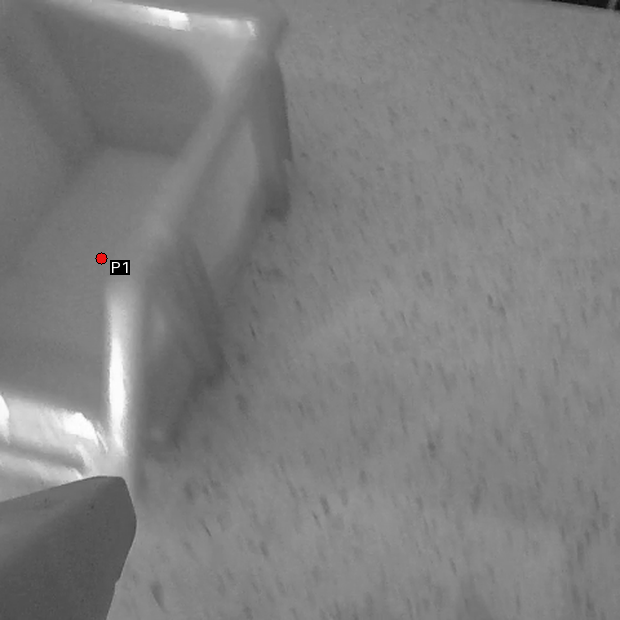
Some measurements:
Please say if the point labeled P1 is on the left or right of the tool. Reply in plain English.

It's left for the point labeled P1.

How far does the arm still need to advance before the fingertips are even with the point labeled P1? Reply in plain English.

144 millimetres ahead.

